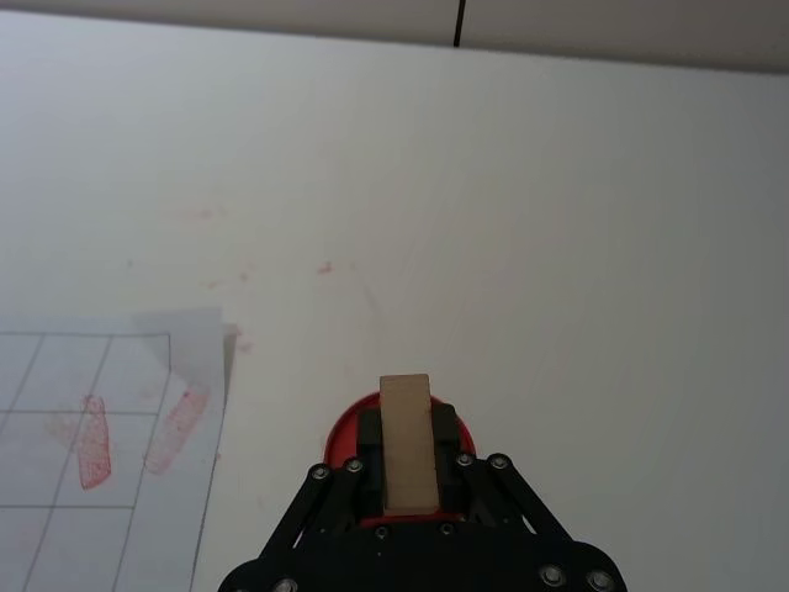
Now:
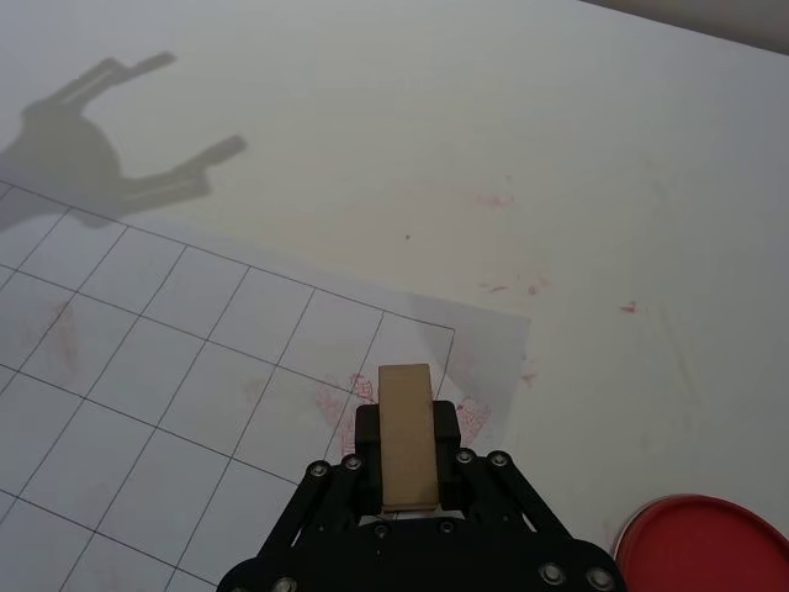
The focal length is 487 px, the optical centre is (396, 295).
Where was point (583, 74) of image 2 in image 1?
[271, 105]
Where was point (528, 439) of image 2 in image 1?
[248, 401]
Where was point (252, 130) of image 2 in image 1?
out of view
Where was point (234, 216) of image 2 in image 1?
out of view
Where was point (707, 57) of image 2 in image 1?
[369, 71]
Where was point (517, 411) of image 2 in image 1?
[236, 382]
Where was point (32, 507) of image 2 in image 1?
out of view
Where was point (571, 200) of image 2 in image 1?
[271, 205]
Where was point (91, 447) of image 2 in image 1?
out of view
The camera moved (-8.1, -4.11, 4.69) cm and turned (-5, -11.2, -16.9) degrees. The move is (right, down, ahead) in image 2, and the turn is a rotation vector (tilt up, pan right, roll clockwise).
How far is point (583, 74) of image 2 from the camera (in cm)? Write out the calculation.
Same point in image 1: (271, 105)
Lens distortion: small
Corrected for the turn = (271, 105) rotated by (5, 11.2, 16.9) degrees = (432, 44)
Disparity in x = 432 − 583 = -151 px
Pixels from centre = 432 − 396 = 36 px
Depth = (focal length × move right − pixels from centre × move ahead) ÷ disparity = (487 × (-8.1) − 36 × 4.69) ÷ (-151) = (-3944.7 − 168.84) ÷ (-151) = -4113.54 ÷ (-151) = 27.2 cm
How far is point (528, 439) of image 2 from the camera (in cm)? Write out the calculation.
Same point in image 1: (248, 401)
Lens distortion: small
Corrected for the turn = (248, 401) rotated by (5, 11.2, 16.9) degrees = (330, 323)
Disparity in x = 330 − 528 = -198 px
Pixels from centre = 330 − 396 = -66 px
Depth = (focal length × move right − pixels from centre × move ahead) ÷ disparity = (487 × (-8.1) − (-66) × 4.69) ÷ (-198) = (-3944.7 − (-309.54)) ÷ (-198) = -3635.16 ÷ (-198) = 18.4 cm
